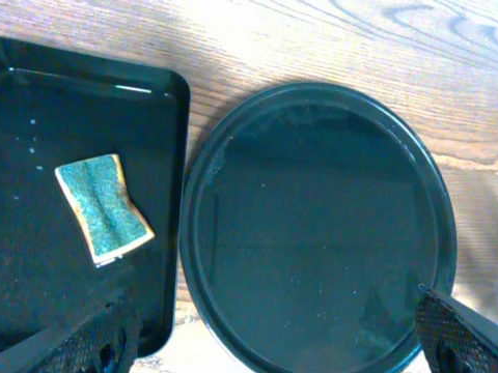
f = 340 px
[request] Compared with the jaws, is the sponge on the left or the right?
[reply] left
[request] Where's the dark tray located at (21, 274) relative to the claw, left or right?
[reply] left
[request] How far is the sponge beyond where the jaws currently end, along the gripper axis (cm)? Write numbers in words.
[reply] eighteen centimetres
